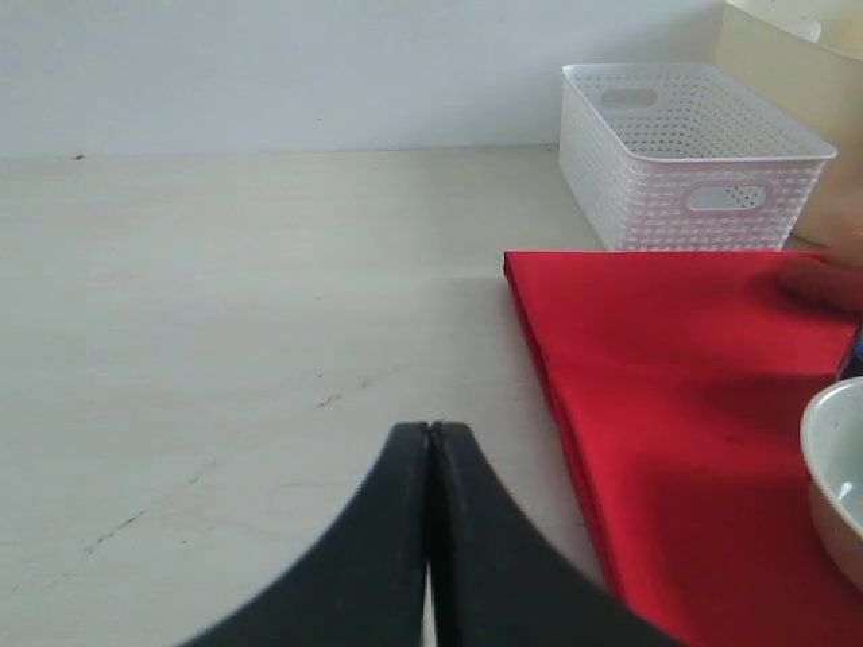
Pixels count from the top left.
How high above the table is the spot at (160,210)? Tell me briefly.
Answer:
Relative to the table, the height of the spot at (160,210) is 0.0 inches.
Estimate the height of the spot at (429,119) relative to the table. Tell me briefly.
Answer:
Relative to the table, the height of the spot at (429,119) is 1.2 inches.
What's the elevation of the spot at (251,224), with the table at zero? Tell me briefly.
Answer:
Measured up from the table, the spot at (251,224) is at 0.0 inches.
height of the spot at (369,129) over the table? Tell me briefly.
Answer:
Relative to the table, the height of the spot at (369,129) is 0.8 inches.
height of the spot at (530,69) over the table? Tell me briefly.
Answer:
Measured up from the table, the spot at (530,69) is at 3.0 inches.
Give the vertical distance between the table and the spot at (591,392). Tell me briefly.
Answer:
Relative to the table, the height of the spot at (591,392) is 0.7 inches.
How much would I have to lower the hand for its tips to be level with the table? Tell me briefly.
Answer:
The fingertips are 6.9 inches off the table.
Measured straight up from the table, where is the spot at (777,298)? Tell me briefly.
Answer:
The spot at (777,298) is 0.7 inches above the table.
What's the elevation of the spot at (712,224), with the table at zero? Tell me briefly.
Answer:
Relative to the table, the height of the spot at (712,224) is 1.4 inches.
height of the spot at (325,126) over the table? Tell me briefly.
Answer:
Relative to the table, the height of the spot at (325,126) is 1.0 inches.
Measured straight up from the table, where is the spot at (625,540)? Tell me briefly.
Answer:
Measured up from the table, the spot at (625,540) is at 0.6 inches.
